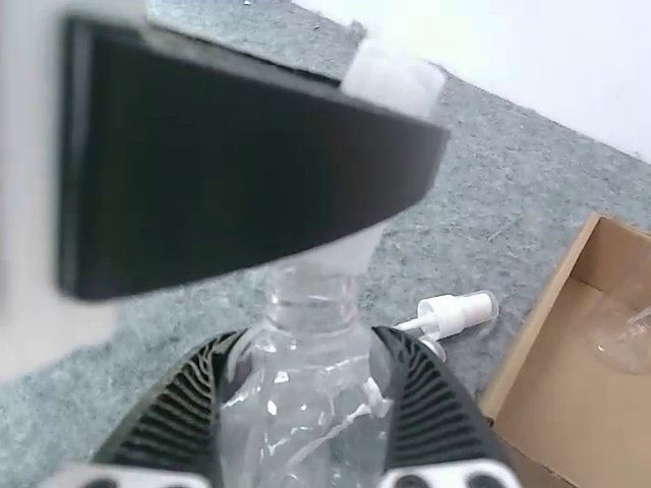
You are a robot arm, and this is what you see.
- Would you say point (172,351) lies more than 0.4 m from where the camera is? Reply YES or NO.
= NO
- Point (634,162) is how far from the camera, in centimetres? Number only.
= 38.0
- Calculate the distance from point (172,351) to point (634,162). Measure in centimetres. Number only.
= 38.1
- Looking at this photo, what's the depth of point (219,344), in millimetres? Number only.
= 107
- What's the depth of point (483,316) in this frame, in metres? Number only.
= 0.263
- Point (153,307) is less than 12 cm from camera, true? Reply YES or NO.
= NO
